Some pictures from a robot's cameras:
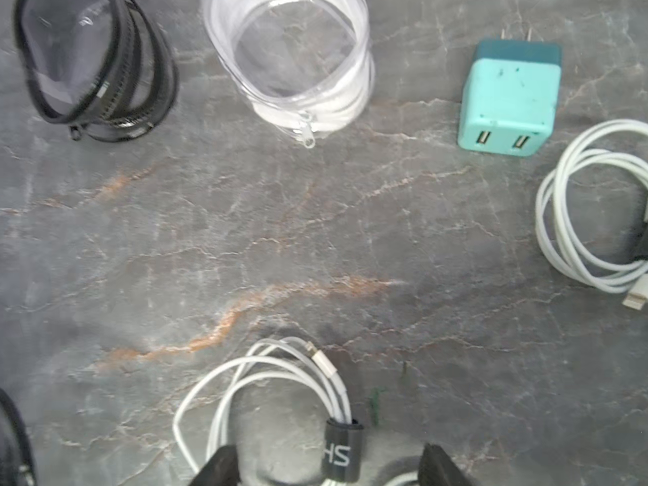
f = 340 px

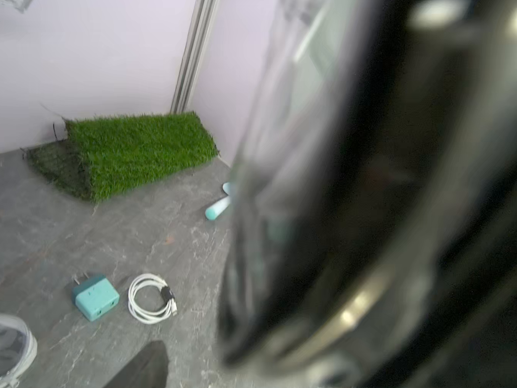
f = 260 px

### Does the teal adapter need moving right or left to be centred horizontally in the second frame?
Right

